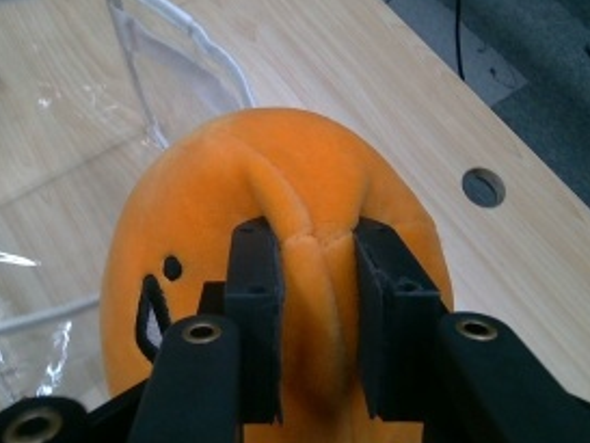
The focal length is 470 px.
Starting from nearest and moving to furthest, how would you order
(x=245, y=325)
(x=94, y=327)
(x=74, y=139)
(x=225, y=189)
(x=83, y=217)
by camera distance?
(x=245, y=325)
(x=225, y=189)
(x=94, y=327)
(x=83, y=217)
(x=74, y=139)

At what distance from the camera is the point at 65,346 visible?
1.294 feet

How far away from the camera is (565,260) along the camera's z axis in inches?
19.85

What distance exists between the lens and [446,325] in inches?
2.86

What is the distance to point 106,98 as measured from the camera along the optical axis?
49.8 cm

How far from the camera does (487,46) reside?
1.522 meters

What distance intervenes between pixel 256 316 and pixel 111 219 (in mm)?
410

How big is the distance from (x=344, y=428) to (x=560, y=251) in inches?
19.50

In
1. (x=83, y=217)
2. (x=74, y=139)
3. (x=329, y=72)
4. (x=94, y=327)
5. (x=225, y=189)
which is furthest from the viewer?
(x=329, y=72)

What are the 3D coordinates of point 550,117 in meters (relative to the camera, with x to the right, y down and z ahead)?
(0.759, -0.310, 1.437)

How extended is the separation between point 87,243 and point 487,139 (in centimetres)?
44.7

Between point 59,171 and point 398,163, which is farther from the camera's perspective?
point 398,163

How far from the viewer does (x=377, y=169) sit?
5.13 inches

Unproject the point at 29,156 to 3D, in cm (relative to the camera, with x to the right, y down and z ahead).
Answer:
(-26.8, -6.5, 45.8)

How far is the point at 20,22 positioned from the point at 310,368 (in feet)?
1.946

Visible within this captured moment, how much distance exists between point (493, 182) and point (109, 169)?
41.2cm

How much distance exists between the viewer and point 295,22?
57.8 centimetres

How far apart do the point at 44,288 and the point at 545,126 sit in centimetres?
143.9

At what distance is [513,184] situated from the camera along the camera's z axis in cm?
53.1

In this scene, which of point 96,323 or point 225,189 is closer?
point 225,189

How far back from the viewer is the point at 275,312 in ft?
0.242

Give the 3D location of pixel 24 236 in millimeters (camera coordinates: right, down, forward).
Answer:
(-253, 14, 426)
